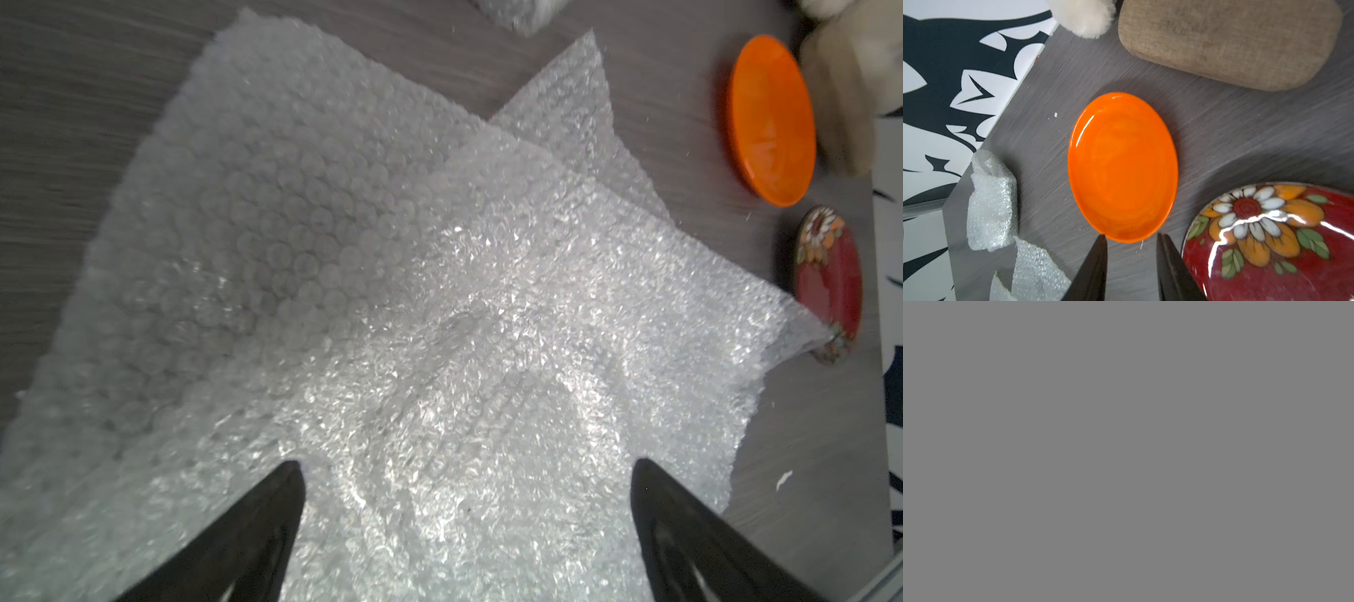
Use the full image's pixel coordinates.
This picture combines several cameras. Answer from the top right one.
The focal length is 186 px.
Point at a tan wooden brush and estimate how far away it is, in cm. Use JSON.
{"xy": [1230, 32], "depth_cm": 12.9}
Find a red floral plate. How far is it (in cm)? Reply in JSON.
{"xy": [1310, 242], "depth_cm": 12.3}
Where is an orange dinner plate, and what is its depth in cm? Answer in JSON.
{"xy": [1123, 167], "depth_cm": 21.8}
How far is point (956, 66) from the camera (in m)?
0.323
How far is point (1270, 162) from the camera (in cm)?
14.5
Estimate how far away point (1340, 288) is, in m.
0.115
